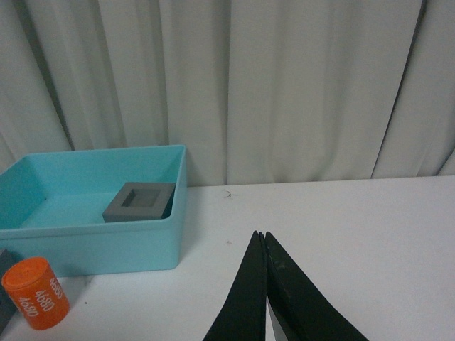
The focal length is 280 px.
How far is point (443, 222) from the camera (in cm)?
50.0
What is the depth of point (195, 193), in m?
0.59
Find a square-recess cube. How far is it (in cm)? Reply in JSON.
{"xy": [139, 200], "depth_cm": 45.3}
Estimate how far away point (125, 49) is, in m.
0.46
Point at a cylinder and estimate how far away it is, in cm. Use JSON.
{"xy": [30, 283], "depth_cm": 31.1}
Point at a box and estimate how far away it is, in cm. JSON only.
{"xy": [55, 195], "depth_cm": 59.4}
